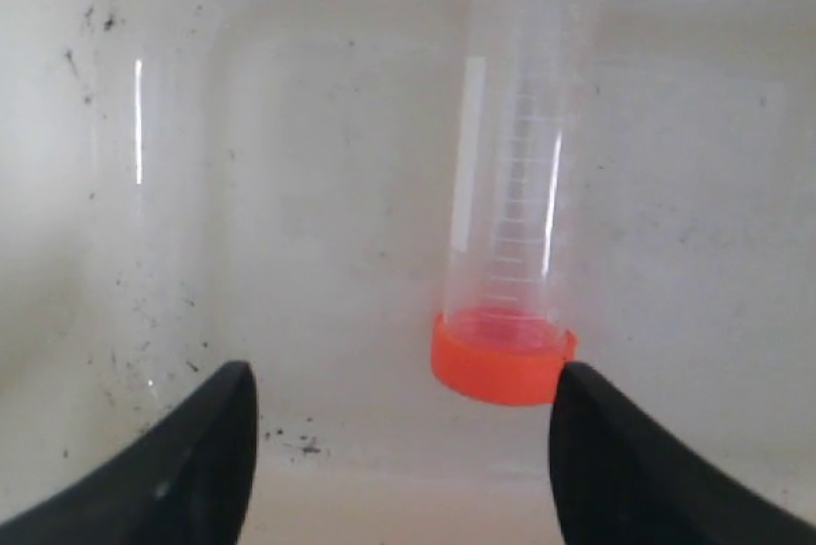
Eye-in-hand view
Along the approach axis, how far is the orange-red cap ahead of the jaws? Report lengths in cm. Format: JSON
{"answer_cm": 3.5}
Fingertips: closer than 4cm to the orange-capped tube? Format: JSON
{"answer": false}
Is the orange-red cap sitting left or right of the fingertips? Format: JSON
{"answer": "right"}
